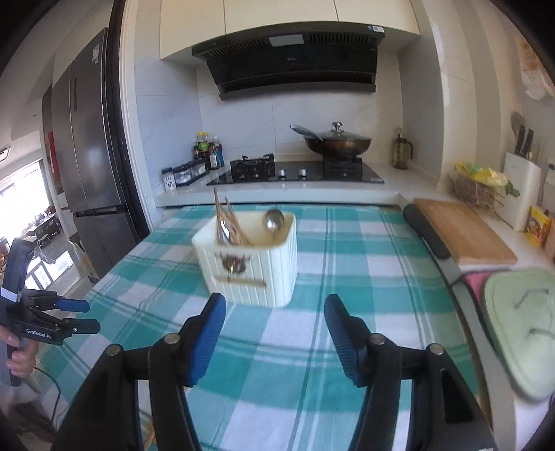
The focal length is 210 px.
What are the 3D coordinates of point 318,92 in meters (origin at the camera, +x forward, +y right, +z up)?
(0.982, 0.256, 0.843)

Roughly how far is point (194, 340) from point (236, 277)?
0.261 metres

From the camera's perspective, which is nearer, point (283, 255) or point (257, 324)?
point (283, 255)

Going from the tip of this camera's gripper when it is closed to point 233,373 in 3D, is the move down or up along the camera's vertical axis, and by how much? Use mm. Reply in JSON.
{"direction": "down", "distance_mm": 151}

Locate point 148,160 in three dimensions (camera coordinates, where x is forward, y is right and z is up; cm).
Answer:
(80.1, -57.2, 36.1)

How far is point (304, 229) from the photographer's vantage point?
594 mm

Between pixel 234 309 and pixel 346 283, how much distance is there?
215 mm

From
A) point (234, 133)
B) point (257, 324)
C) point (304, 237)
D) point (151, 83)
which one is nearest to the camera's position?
point (257, 324)

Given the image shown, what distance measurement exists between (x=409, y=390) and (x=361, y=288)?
0.217 m

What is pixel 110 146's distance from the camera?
70.0cm

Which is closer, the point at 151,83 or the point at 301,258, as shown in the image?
the point at 301,258

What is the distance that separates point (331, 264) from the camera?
0.448 meters

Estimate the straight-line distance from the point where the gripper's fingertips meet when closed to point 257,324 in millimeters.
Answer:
229

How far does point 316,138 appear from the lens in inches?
30.91

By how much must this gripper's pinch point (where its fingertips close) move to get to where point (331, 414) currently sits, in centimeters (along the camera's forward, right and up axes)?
(5.8, 6.9, -17.6)

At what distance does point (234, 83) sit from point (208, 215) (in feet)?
2.634

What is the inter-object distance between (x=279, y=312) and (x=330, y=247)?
8.95 inches

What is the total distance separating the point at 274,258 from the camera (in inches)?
11.87

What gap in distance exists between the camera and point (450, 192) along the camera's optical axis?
623mm

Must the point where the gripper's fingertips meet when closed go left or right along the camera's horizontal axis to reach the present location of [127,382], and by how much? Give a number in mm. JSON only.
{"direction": "left", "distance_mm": 57}

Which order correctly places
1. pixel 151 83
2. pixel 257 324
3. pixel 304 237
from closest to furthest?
pixel 257 324
pixel 304 237
pixel 151 83

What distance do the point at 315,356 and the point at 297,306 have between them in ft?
0.341

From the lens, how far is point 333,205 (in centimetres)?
71.9

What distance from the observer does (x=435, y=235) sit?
0.387 m

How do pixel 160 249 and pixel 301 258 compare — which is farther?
pixel 160 249

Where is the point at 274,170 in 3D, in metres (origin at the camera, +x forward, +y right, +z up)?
(1.012, 0.001, 0.340)

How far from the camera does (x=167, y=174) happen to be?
86.5 cm
